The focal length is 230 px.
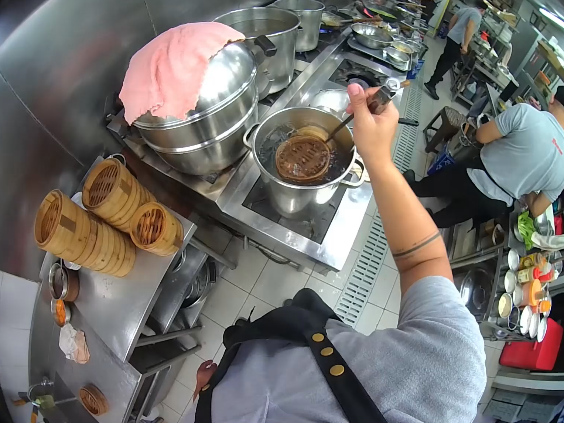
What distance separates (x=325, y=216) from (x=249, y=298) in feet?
3.17

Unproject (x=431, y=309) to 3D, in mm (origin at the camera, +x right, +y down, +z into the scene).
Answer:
(188, 124, 222)

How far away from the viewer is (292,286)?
4.816ft

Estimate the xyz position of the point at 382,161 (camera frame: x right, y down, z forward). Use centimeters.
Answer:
(16.2, -8.0, 33.6)

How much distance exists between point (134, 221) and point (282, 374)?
0.63 m

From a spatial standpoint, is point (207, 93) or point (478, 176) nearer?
point (207, 93)

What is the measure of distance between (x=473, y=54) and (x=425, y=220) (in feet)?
10.85

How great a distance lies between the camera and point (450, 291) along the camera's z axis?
243 millimetres

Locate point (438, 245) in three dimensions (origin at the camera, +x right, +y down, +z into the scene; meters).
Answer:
(0.274, 0.060, 0.329)

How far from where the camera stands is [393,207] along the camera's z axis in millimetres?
354

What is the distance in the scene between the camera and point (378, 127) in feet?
1.01

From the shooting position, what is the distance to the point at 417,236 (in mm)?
342

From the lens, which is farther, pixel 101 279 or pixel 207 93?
pixel 101 279

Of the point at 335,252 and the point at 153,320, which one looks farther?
the point at 153,320

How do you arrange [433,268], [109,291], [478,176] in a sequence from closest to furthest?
[433,268]
[109,291]
[478,176]

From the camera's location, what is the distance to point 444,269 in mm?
318

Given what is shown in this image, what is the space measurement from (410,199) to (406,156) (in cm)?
185.8

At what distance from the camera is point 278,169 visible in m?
0.58

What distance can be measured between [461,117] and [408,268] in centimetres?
209.9

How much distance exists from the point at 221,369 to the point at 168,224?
0.45 meters

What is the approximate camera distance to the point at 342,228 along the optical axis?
780 mm

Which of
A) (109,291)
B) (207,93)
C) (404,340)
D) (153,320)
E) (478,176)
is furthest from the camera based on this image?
(153,320)

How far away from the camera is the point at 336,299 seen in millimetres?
1463
